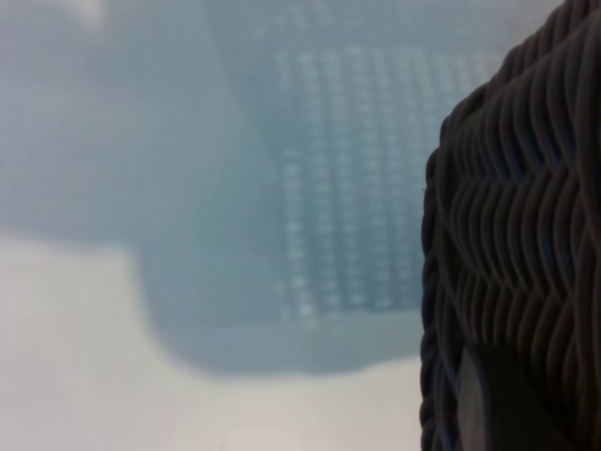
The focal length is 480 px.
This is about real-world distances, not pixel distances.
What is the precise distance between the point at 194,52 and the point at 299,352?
5.25 inches

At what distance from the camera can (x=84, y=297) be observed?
0.182 meters

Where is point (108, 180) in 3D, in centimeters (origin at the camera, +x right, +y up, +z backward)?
(-7.6, 1.2, -18.8)

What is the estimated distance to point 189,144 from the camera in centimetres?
19.9

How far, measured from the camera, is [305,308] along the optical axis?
21.0 cm

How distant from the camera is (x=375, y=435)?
0.214 m

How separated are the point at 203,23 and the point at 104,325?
0.128 meters

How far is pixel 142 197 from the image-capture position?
0.192m

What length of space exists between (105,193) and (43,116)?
35 mm

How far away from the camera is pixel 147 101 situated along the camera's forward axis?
196 mm

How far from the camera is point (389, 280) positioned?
0.729 feet

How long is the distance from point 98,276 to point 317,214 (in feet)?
0.301

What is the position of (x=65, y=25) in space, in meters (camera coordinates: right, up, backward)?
(-0.092, 0.072, -0.188)

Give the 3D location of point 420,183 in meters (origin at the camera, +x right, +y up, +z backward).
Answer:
(0.053, 0.014, -0.229)

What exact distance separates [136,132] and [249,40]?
6.2cm

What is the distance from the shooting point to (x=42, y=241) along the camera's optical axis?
0.179m

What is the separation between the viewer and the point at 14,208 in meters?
0.177

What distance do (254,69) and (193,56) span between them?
0.025 metres
